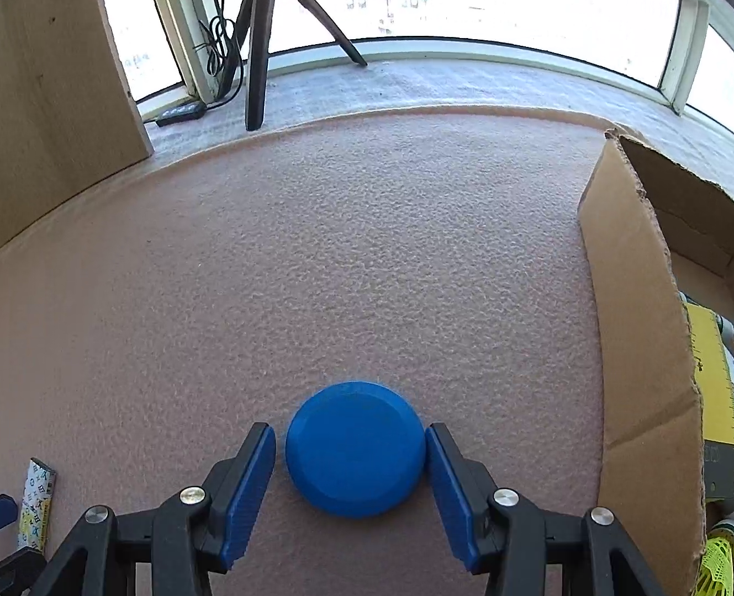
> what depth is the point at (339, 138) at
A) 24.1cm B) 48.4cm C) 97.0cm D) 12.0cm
A
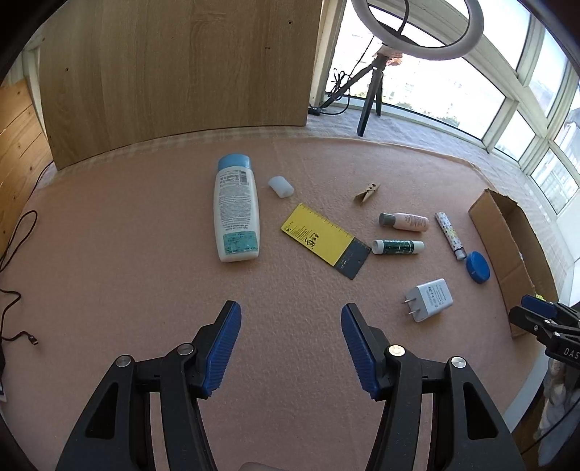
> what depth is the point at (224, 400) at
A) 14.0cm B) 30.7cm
A
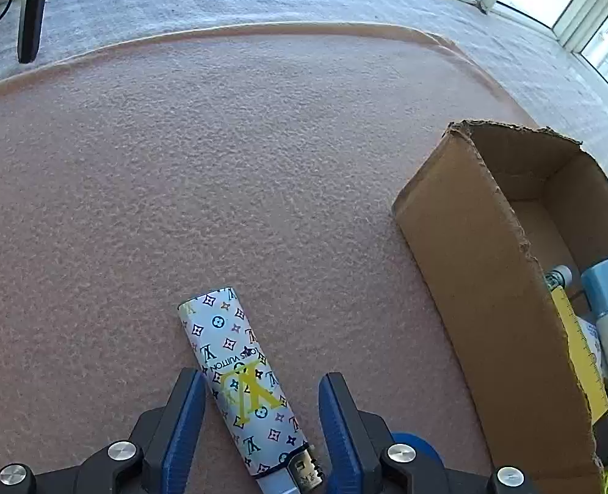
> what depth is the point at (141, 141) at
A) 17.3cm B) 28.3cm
A
